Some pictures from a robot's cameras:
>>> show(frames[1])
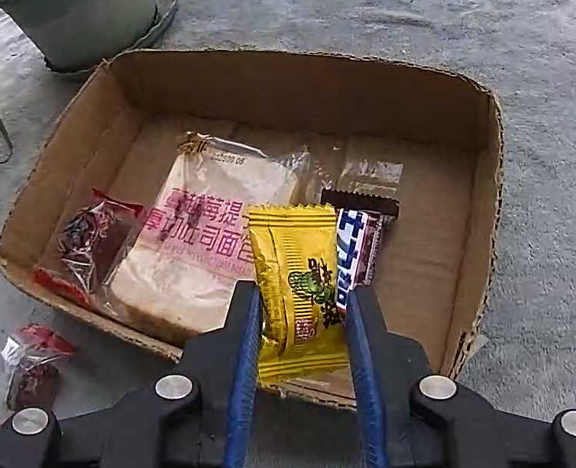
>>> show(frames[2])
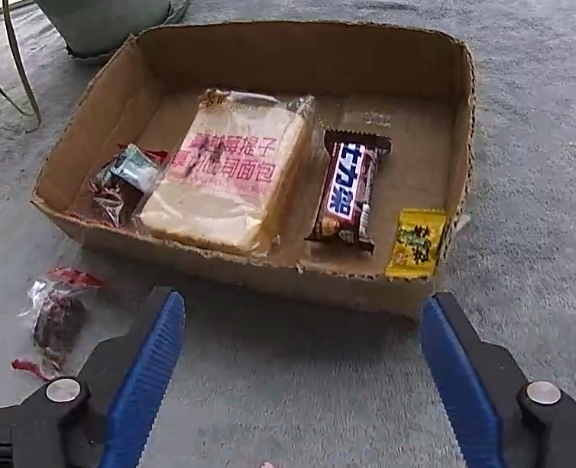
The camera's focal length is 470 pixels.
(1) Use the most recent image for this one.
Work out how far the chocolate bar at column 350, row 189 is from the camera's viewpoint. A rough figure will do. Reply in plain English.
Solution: Roughly 263 millimeters from the viewpoint.
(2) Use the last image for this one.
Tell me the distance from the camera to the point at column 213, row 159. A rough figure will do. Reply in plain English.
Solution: Depth: 284 millimeters.
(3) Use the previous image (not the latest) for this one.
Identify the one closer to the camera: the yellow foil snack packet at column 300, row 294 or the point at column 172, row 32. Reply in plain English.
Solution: The yellow foil snack packet at column 300, row 294, I think.
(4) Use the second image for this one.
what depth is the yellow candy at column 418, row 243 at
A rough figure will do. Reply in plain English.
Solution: The yellow candy at column 418, row 243 sits about 254 millimeters away.
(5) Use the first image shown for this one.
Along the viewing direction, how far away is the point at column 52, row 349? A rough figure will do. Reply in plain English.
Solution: Estimated at 263 millimeters.
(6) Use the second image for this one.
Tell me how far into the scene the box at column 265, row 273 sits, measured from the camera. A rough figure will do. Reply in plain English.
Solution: Approximately 225 millimeters.
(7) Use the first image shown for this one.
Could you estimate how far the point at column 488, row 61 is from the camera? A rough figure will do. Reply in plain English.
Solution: I'd estimate 300 millimeters.
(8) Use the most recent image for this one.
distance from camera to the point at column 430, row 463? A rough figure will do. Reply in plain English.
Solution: 208 millimeters, roughly.
